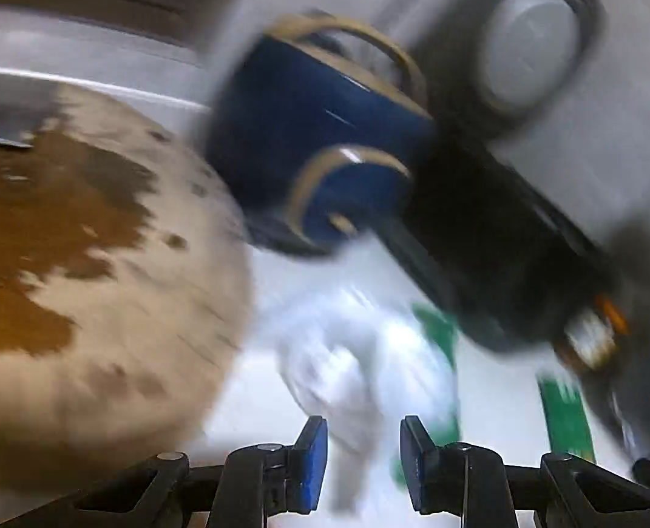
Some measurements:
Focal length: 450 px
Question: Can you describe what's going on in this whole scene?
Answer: A black two-jawed gripper reaches in over a cluttered white surface. A round wooden board with a wet brown stain is on the left, a dark blue container with tan trim sits at the top, and a large black object is on the right. Crumpled white plastic and some green pieces lie in between, and the picture is somewhat blurred.

Question: Between the crumpled white wrapper located at x=361, y=366 and the round wooden board located at x=57, y=294, which is nearer the lens?
Answer: the round wooden board

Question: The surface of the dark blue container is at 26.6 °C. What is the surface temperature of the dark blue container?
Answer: 26.6 °C

Question: How far does the camera sit from point x=340, y=410?
Answer: 0.300 m

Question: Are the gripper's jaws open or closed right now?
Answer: The gripper is open, with a clear gap between its two jaws.

Question: Please verify whether the lens is less than 0.72 m from point x=497, y=426. Yes or no?
Answer: yes

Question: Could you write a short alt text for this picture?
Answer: A blurry view past a robot gripper of a cluttered white surface with a stained round board, a dark blue pot-like container and crumpled plastic.

